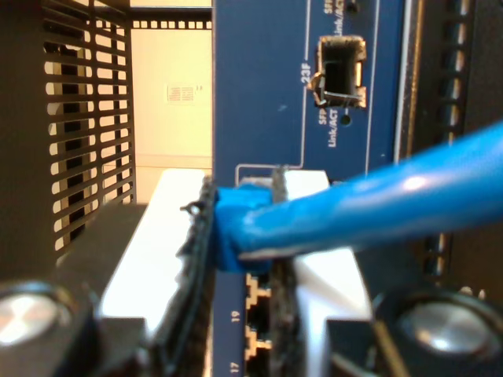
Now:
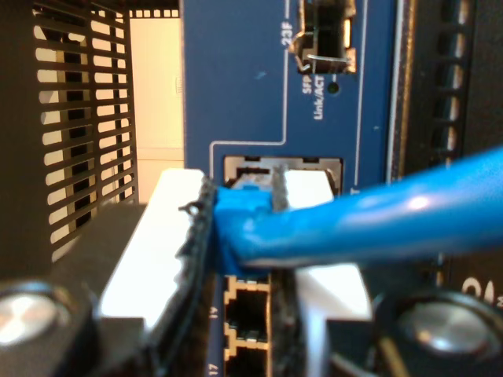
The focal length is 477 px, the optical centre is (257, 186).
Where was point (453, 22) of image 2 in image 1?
[450, 69]
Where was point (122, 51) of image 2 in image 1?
[123, 63]
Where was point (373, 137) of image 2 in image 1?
[380, 164]
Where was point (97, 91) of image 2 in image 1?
[100, 102]
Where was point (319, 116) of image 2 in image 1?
[333, 144]
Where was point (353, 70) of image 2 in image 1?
[363, 105]
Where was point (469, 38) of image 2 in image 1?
[464, 82]
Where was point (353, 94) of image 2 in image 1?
[362, 126]
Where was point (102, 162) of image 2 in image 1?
[103, 170]
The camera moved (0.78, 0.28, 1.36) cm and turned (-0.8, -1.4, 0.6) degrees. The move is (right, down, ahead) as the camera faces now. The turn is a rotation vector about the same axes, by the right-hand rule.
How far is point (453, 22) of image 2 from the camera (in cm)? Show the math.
Match in image 1: (450, 69)
Lens distortion: small
With the camera's turn undone = (450, 69) rotated by (0.8, 1.4, -0.6) degrees = (463, 59)
Parallax in y = 59 - 22 = 37 px
Pixels from centre = 59 - 186 = -127 px
Depth = (focal length * move down - pixels from centre * move ahead) / parallax = (477 * 0.28 - (-127) * 1.36) / 37 = (133.56 - (-172.72)) / 37 = 306.28 / 37 = 8.3 cm
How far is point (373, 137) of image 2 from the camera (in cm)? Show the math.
Match in image 1: (380, 164)
Lens distortion: small
With the camera's turn undone = (380, 164) rotated by (0.8, 1.4, -0.6) degrees = (392, 156)
Parallax in x = 392 - 373 = 19 px
Pixels from centre = 392 - 257 = 135 px
Depth = (focal length * move right - pixels from centre * move ahead) / parallax = (477 * 0.78 - 135 * 1.36) / 19 = (372.06 - 183.6) / 19 = 188.46 / 19 = 9.9 cm
